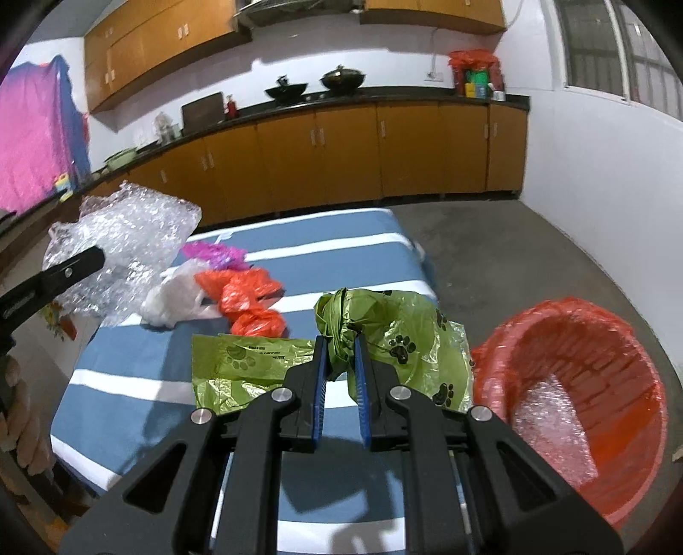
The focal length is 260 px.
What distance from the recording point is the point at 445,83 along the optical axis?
1635 mm

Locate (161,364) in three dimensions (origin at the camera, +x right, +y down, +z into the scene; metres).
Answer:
(-0.217, 0.105, 0.251)

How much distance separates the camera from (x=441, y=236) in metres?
1.378

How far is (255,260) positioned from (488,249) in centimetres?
121.8

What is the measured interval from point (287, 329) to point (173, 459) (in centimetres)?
23.8

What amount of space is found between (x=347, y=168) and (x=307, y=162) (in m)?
0.257

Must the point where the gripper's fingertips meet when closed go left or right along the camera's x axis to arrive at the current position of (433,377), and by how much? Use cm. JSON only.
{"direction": "right", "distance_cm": 4.3}

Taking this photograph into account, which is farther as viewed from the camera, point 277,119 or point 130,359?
point 277,119

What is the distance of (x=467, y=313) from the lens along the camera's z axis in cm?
90.7

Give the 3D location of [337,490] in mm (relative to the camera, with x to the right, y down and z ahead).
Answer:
(-3, 153, 143)

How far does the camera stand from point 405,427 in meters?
0.066

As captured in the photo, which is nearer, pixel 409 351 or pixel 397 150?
pixel 409 351

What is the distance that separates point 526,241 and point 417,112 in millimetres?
1022

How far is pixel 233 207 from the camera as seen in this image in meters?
1.702

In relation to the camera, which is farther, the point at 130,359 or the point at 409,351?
the point at 130,359

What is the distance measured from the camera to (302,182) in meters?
1.638

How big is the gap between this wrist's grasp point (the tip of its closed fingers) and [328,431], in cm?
10.3

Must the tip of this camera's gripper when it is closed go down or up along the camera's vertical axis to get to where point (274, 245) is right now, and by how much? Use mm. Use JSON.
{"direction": "up", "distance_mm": 92}

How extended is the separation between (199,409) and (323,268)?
0.309 metres

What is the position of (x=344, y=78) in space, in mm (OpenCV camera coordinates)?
(21, -1293, 1357)

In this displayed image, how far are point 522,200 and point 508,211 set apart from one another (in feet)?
0.998

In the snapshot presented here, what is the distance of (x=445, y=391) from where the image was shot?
0.111 metres

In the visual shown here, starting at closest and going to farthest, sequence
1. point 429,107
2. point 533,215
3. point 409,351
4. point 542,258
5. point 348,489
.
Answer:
point 409,351
point 348,489
point 542,258
point 429,107
point 533,215

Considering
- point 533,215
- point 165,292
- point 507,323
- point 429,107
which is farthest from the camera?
point 533,215

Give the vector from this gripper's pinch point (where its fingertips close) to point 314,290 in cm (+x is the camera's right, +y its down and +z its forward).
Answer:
(-3.4, -2.0, 20.3)

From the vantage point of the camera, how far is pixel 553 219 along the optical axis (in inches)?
53.33

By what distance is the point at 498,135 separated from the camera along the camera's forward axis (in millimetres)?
1410
